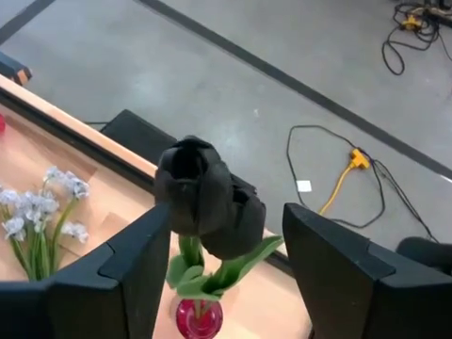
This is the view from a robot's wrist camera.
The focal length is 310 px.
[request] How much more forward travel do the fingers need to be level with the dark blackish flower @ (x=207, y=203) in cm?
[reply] 1.5
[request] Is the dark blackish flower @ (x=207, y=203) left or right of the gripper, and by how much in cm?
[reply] 1.0 left
